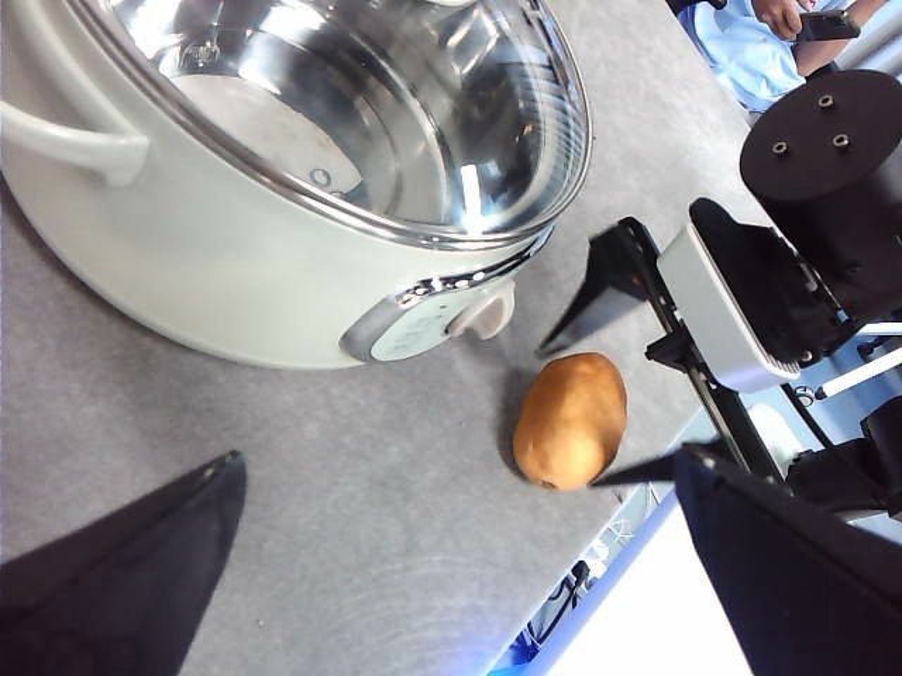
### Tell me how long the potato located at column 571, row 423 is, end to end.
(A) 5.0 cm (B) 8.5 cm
(B) 8.5 cm

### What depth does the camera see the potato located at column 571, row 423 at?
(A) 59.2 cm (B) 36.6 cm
(B) 36.6 cm

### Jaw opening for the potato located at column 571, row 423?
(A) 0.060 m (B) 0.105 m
(A) 0.060 m

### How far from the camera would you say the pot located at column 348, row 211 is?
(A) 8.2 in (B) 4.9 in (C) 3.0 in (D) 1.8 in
(A) 8.2 in

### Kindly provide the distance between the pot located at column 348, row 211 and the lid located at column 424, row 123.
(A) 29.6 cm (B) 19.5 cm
(B) 19.5 cm

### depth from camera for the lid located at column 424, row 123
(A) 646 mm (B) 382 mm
(B) 382 mm

